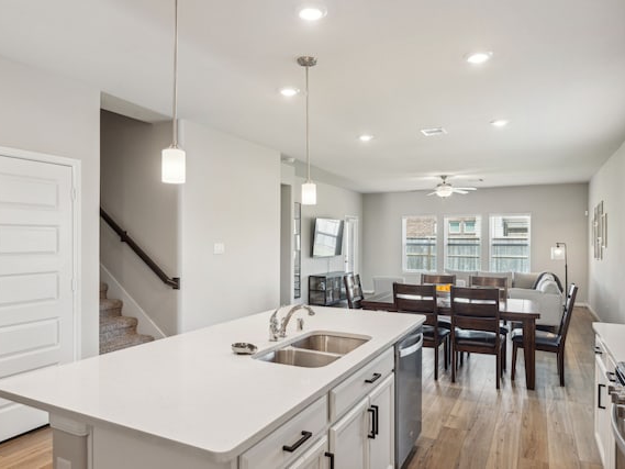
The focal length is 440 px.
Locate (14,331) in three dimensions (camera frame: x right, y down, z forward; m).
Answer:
(-2.10, 0.68, 3.04)

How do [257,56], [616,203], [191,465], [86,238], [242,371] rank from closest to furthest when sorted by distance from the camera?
[191,465] < [242,371] < [257,56] < [86,238] < [616,203]

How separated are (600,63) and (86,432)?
12.2 ft

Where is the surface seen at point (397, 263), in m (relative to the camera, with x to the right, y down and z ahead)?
(2.21, 0.75, 11.59)

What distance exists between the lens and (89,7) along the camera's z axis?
236 cm

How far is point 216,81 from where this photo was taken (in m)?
3.51

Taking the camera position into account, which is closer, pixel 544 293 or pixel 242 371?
pixel 242 371

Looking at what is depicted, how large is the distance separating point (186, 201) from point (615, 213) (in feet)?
18.2

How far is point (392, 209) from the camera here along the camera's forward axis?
38.2ft

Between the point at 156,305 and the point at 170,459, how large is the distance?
3548 millimetres

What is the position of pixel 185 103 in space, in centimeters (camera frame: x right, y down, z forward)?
(-118, -121, 405)

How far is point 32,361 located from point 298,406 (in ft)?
8.79

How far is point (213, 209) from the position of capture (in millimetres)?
4941

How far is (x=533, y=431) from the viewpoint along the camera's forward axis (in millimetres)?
3281

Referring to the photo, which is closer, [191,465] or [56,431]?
[191,465]

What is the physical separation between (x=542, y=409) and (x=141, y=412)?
3509mm

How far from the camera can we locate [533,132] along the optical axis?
16.6 feet

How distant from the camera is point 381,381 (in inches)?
89.4

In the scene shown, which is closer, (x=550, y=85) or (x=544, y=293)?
(x=550, y=85)

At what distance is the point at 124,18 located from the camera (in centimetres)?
248

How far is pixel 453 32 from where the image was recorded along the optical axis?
8.73 feet

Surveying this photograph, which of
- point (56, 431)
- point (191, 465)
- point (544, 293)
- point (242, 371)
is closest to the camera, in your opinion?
point (191, 465)

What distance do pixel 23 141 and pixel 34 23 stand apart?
0.94 m
